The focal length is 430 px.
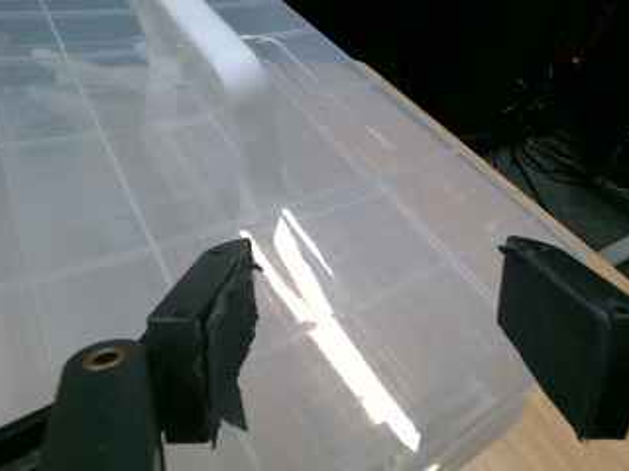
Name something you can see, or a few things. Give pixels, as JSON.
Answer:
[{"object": "lid", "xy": [221, 197]}]

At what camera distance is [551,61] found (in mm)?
1591

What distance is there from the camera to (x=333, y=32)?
131.0cm

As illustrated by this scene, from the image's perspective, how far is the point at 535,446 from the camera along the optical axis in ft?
0.92

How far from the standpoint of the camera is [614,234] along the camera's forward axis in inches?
56.91

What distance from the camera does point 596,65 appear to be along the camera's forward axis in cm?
160.0

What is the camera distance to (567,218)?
1479 millimetres

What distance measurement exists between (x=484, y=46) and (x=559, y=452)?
1.45 metres

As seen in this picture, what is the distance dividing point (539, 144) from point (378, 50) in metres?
0.85

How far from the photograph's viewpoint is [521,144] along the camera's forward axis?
5.703 feet

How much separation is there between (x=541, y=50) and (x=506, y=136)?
1.080 feet

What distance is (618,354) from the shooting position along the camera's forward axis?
6.5 centimetres

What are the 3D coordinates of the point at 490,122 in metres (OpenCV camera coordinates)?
(0.663, -0.425, 1.564)

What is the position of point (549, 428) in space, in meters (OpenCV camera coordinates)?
(0.165, 0.136, 0.288)
